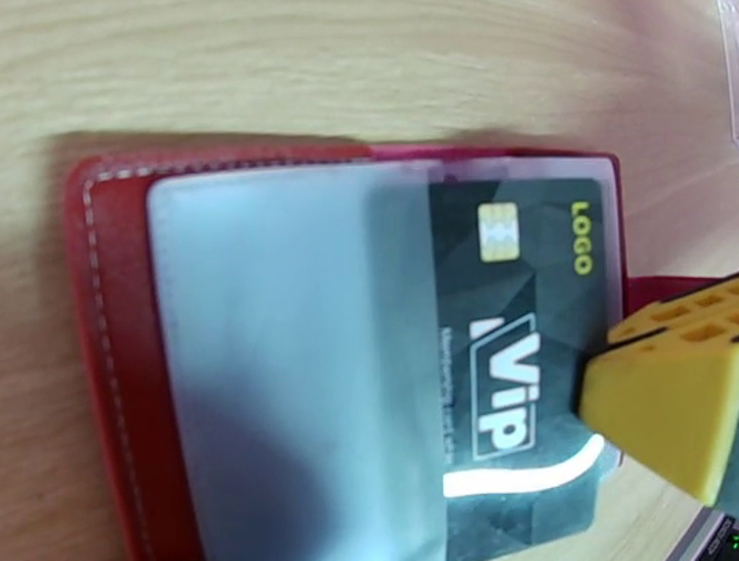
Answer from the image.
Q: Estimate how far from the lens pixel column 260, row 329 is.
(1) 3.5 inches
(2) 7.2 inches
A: 1
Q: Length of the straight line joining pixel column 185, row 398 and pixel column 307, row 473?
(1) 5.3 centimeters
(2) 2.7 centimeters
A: 2
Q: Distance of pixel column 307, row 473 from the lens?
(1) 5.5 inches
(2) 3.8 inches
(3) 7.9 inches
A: 2
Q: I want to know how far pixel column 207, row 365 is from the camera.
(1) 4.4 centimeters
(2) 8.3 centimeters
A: 2
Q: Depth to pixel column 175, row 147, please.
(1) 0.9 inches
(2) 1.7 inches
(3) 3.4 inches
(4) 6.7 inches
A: 3
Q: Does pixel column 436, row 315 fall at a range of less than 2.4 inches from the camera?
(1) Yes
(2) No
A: 2
